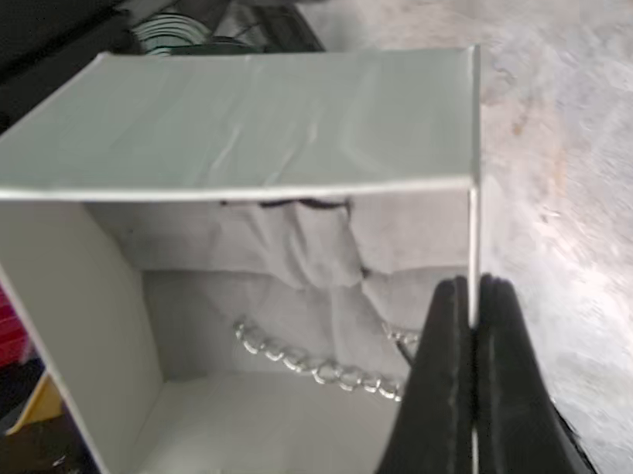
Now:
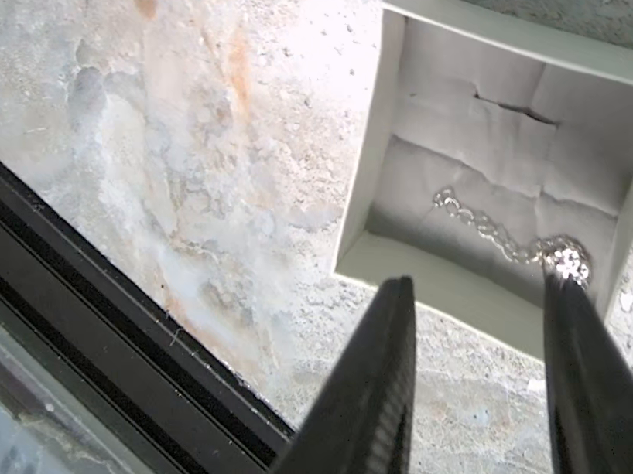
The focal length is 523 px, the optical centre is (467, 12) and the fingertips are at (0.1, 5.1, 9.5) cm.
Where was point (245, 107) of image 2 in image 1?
[558, 190]
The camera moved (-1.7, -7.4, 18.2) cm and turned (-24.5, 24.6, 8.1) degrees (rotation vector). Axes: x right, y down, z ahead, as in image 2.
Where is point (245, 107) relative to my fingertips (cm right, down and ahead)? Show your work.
In image 1: (558, 190)
Lens distortion: small, but non-square pixels can throw off triangulation
Depth ≈ 17.7 cm
Right of the camera ≈ -7.6 cm
Down from the camera ≈ 3.0 cm
Offset = (right, down, depth) − fingertips = (-7.6, 3.0, 17.7) − (0.1, 5.1, 9.5) = (-7.7, -2.1, 8.2) cm
Between the fingers? no
